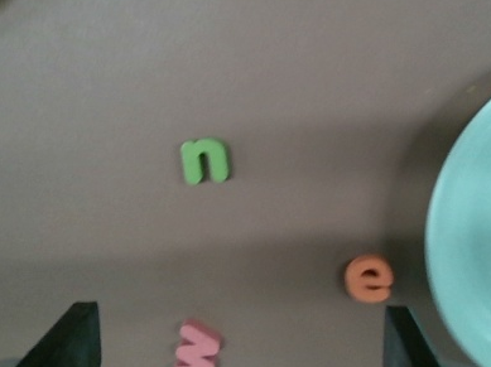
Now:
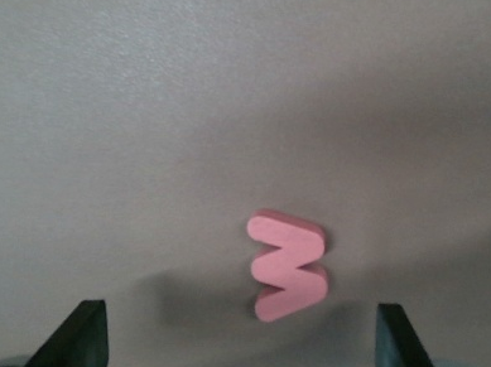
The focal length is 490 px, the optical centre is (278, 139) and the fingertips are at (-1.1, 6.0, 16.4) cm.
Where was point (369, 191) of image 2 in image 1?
[251, 324]
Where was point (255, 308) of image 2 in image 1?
out of view
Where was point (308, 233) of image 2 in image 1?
[212, 340]
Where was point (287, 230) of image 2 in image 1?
[201, 335]
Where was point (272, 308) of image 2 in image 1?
out of view
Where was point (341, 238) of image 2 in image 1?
[229, 345]
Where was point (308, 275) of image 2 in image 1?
[205, 362]
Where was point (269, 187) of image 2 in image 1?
[198, 308]
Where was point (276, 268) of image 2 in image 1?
[189, 354]
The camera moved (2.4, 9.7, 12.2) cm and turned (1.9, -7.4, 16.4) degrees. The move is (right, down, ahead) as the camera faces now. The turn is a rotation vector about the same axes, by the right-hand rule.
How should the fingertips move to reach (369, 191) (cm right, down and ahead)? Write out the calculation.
Match in image 1: (251, 324)
Lens distortion: small
With the camera's turn undone = (251, 324) rotated by (-1.9, 7.4, -16.4) degrees = (371, 335)
Parallax in y = 335 - 191 = 144 px
Pixels from centre = 335 - 139 = 196 px
Depth = (focal length * move down - pixels from centre * move ahead) / parallax = (490 * 9.7 - 196 * 12.2) / 144 = (4753 - 2391.2) / 144 = 2361.8 / 144 = 16.4 cm
Right of the camera = (x - centre x) * depth / focal length = (369 - 278) * 16.4 / 490 = 3.0 cm
Down from the camera = (y - centre y) * depth / focal length = (191 - 139) * 16.4 / 490 = 1.7 cm
Offset = (right, down, depth) - fingertips = (3.0, 1.7, 16.4) - (-1.1, 6.0, 16.4) = (4.1, -4.3, 0.0) cm
Between the fingers? no
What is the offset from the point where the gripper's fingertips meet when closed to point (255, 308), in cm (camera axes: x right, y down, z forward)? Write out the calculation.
Match in image 1: out of view, so can't triangulate
Depth ~ 15.9 cm
Right of the camera = (x - centre x) * depth / focal length = (255 - 278) * 15.9 / 490 = -0.7 cm
Down from the camera = (y - centre y) * depth / focal length = (308 - 139) * 15.9 / 490 = 5.5 cm
Offset = (right, down, depth) - fingertips = (-0.7, 5.5, 15.9) - (-1.1, 6.0, 16.4) = (0.4, -0.5, -0.5) cm
Between the fingers? yes
